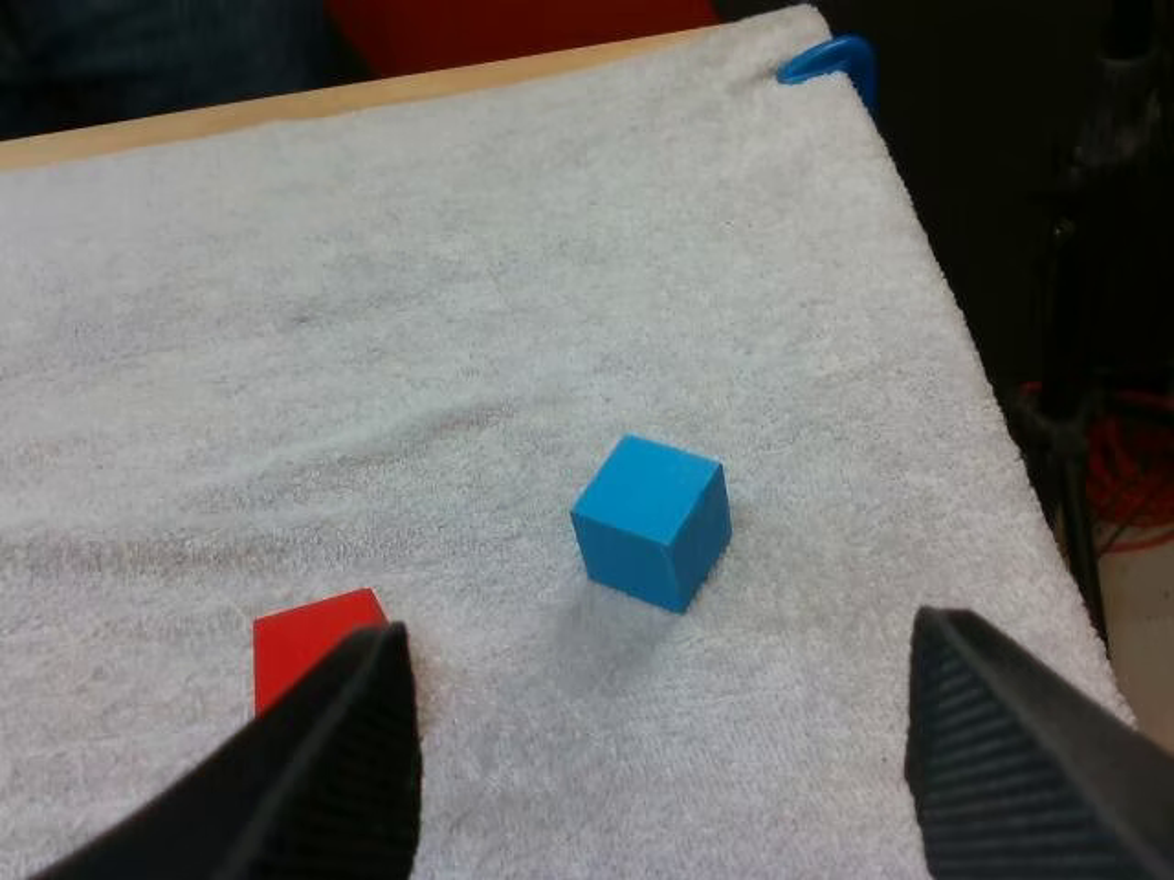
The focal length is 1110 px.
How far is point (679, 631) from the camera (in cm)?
38.4
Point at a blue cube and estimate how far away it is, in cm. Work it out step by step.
Position in the image: (650, 517)
Edges: (623, 591), (680, 450)
Apparent span = sqrt((680 - 623)^2 + (591 - 450)^2) = 152 px
Real span: about 5.4 cm
Distance = focal length * real span / apparent span = 1110 * 5.4 / 152 = 39.4 cm
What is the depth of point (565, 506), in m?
0.430
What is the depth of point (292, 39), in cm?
76.7
